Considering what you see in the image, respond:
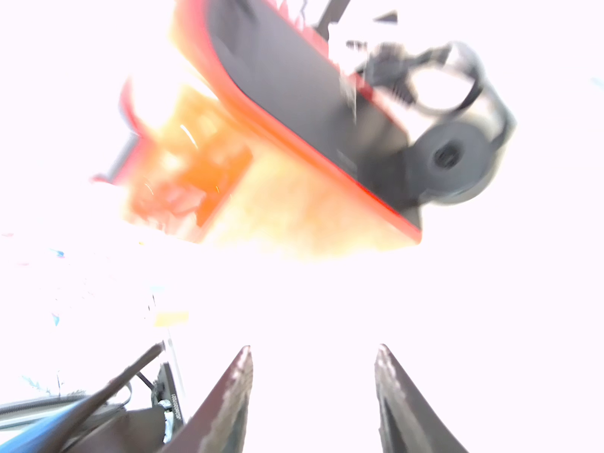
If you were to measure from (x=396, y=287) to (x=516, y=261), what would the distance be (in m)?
0.08

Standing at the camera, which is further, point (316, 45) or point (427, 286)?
point (427, 286)

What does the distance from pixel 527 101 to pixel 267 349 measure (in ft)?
1.07

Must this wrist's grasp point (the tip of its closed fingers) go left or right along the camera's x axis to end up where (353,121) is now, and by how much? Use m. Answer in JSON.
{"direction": "right", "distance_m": 0.027}

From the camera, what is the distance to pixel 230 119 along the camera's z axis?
97 mm

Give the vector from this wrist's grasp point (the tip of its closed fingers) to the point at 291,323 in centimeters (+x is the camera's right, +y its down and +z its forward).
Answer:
(-1.6, 5.3, 19.1)

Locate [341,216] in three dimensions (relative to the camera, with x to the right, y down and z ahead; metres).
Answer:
(0.025, -0.007, 0.159)

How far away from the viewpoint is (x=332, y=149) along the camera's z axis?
0.13 m

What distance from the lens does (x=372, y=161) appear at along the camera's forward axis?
0.525 ft

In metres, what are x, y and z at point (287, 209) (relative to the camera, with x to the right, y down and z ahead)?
(-0.008, -0.010, 0.152)

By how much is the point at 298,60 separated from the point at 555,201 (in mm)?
170

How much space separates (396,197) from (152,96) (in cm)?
14.7

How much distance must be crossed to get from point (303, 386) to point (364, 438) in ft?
0.24

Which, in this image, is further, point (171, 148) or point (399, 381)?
point (171, 148)

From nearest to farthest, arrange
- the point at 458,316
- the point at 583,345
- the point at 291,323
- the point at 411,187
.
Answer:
the point at 583,345 < the point at 458,316 < the point at 411,187 < the point at 291,323

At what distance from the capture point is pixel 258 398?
30.0 centimetres

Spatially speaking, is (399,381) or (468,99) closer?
(399,381)

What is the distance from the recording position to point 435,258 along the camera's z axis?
0.19 metres

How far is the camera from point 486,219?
6.68 inches

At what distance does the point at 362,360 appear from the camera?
0.21 m

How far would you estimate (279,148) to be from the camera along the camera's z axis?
109 mm

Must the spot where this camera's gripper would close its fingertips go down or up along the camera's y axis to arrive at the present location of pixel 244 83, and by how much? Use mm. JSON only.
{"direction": "up", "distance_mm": 99}

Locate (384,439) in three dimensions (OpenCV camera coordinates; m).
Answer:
(0.027, 0.065, 0.085)

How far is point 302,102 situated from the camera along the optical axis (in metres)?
0.12

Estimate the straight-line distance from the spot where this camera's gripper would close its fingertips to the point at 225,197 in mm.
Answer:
88

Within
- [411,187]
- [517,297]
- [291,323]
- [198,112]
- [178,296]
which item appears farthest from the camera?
[178,296]

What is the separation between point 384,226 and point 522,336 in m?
0.10
